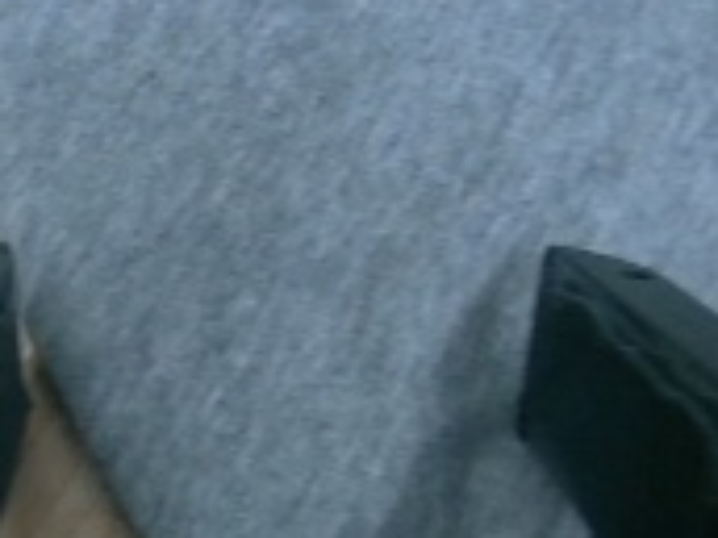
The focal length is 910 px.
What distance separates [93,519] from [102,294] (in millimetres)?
27

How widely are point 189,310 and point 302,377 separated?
0.016 metres

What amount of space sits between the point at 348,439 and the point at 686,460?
0.131 ft

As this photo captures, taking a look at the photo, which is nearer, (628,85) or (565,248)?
(565,248)

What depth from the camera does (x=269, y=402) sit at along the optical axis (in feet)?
0.342

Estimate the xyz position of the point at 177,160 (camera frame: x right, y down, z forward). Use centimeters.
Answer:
(-2.4, -1.4, 11.6)

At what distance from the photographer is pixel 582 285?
0.093 meters

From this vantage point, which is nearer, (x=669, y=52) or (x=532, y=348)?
(x=532, y=348)

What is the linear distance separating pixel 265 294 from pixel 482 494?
0.113 feet

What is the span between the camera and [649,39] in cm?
13.6

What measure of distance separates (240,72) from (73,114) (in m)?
0.023

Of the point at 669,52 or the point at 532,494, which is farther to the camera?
the point at 669,52

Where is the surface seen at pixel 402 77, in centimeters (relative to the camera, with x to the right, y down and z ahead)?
(0.5, -2.6, 12.7)

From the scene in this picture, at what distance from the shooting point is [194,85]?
0.397 feet

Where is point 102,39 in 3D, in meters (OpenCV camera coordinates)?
(-0.035, -0.031, 0.121)

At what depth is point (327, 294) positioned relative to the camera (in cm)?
11.2

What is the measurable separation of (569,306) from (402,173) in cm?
3.7

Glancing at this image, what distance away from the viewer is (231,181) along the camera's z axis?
4.57 inches

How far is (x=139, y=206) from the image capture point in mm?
112

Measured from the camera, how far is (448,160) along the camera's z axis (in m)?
0.123

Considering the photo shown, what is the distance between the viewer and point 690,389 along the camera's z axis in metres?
0.076
